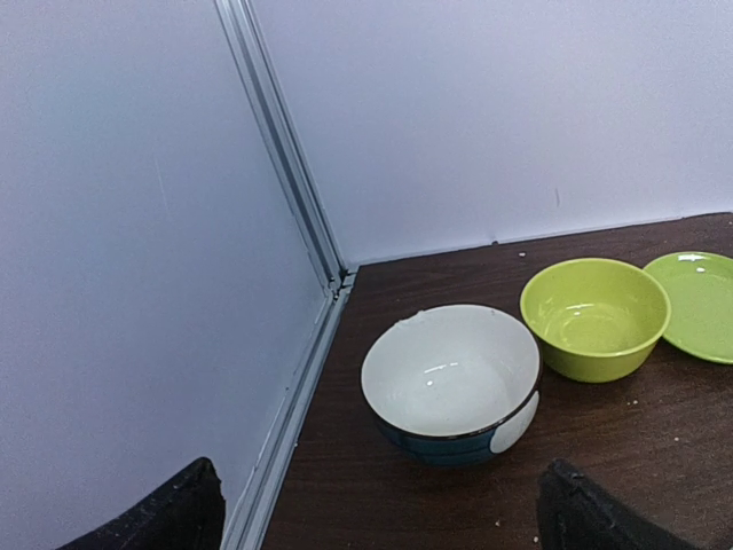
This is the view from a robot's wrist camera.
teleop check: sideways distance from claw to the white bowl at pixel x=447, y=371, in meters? Right 0.049 meters
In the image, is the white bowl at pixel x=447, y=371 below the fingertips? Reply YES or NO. NO
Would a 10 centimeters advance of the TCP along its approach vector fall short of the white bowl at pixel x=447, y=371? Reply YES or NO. YES
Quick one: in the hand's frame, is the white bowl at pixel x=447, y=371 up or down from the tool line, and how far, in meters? Down 0.080 meters
